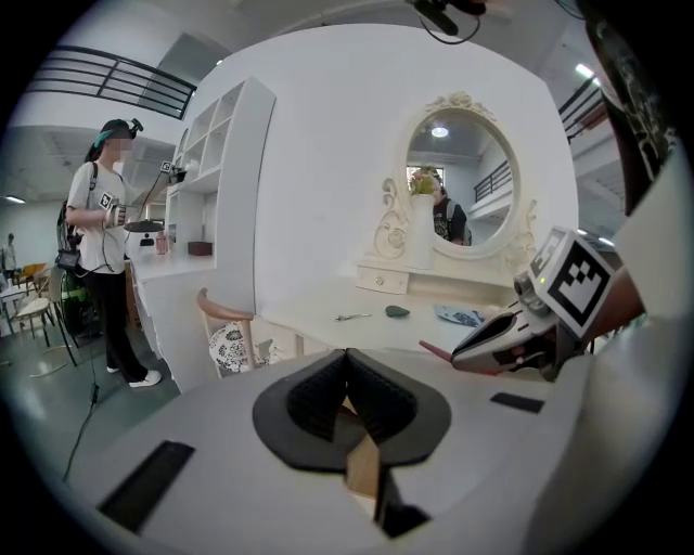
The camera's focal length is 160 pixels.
which nearer the spot at pixel x=382, y=292 or the spot at pixel x=210, y=373	the spot at pixel x=382, y=292
far object the spot at pixel x=235, y=210 vs the spot at pixel x=416, y=344	the spot at pixel x=235, y=210
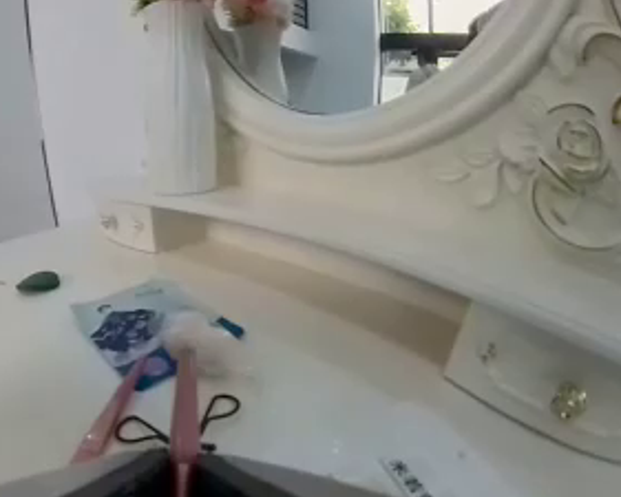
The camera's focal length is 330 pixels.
which nearer the spot at pixel x=354, y=323 or the spot at pixel x=365, y=206	the spot at pixel x=354, y=323
far object the spot at pixel x=469, y=343 vs the spot at pixel x=432, y=213	the spot at pixel x=432, y=213
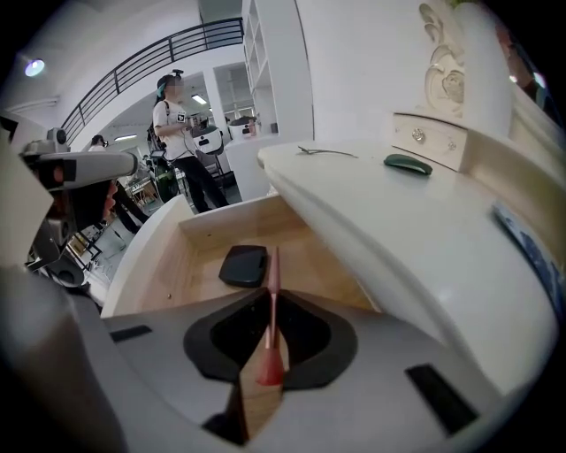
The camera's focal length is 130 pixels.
which nearer the drawer floor at x=309, y=257 or the spot at pixel x=271, y=131	the drawer floor at x=309, y=257
far object the spot at pixel x=234, y=205 vs the spot at pixel x=225, y=122	the spot at pixel x=225, y=122
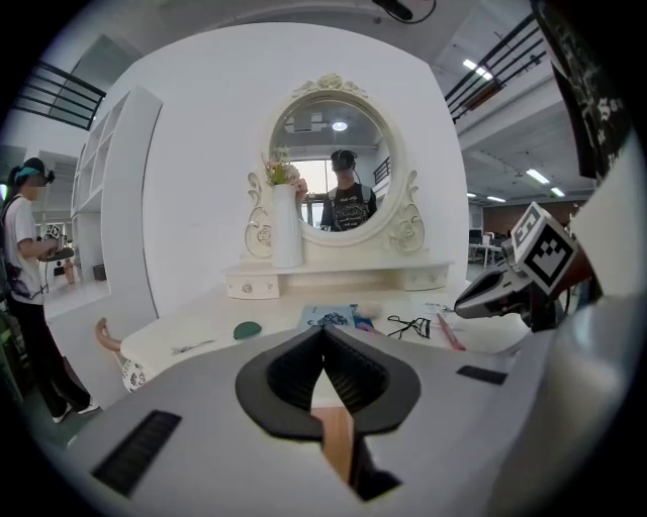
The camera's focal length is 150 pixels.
which nearer the spot at pixel x=361, y=141 or the spot at pixel x=202, y=351	the spot at pixel x=202, y=351
far object the spot at pixel x=194, y=237 vs the spot at pixel x=389, y=332	the spot at pixel x=194, y=237
